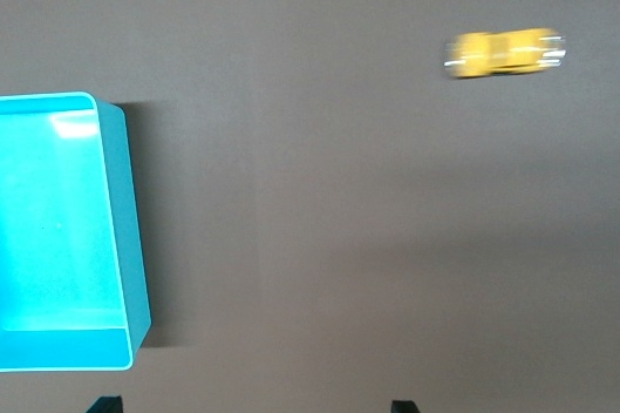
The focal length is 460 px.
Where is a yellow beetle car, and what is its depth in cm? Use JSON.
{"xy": [478, 54], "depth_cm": 53.3}
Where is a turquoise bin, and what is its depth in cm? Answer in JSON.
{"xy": [22, 225], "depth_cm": 61.2}
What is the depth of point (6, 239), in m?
0.62
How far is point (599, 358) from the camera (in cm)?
63.2
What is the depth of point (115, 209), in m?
0.52
